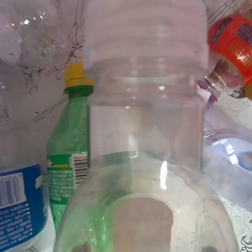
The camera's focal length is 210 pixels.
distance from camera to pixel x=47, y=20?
15.3 cm from the camera.
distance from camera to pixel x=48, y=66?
20.0 cm from the camera.
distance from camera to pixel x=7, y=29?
15.1 cm from the camera.
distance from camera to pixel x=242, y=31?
15.5 cm from the camera.
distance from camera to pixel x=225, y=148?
16.2 cm from the camera.
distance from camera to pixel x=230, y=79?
17.0 cm from the camera.
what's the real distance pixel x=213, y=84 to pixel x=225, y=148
~5.3 cm
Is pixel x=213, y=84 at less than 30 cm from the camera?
Yes.
